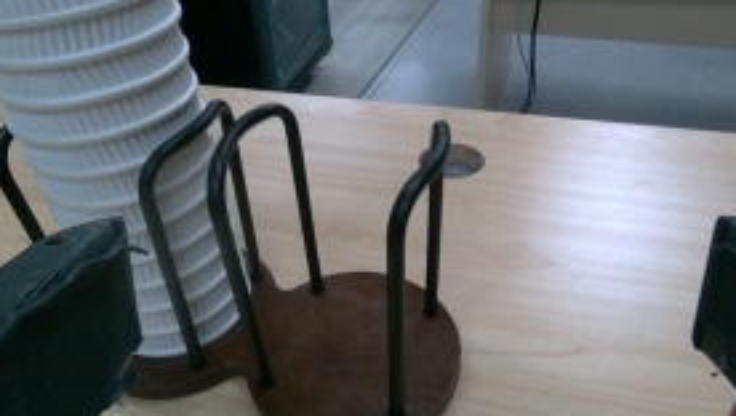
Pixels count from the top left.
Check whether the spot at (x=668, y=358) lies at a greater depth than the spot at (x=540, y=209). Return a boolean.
false
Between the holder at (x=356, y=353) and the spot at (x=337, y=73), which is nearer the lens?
That's the holder at (x=356, y=353).
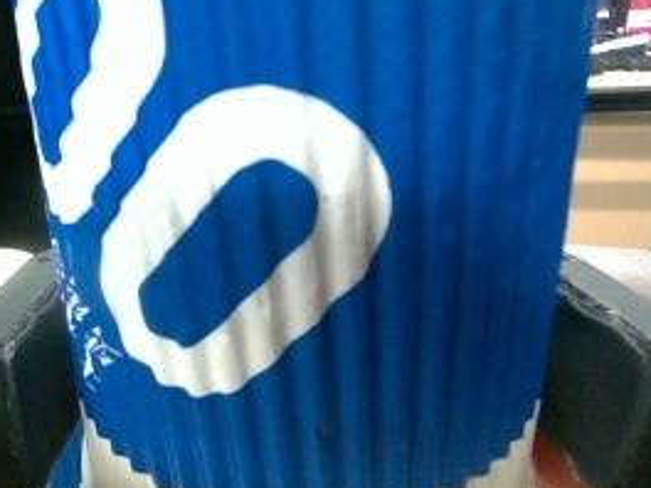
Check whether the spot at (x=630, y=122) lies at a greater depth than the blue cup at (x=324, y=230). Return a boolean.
true
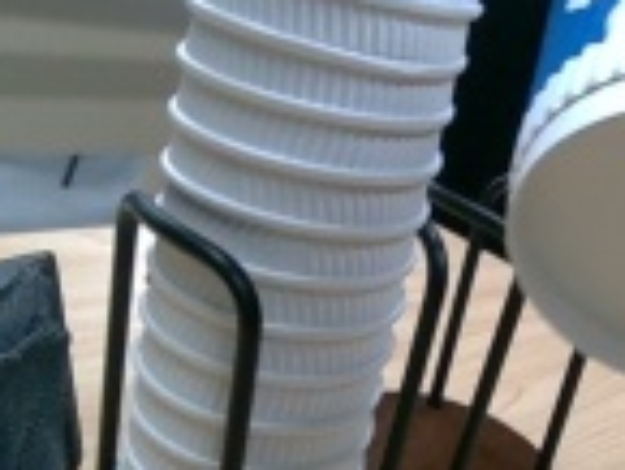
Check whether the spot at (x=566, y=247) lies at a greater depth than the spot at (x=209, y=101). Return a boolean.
false
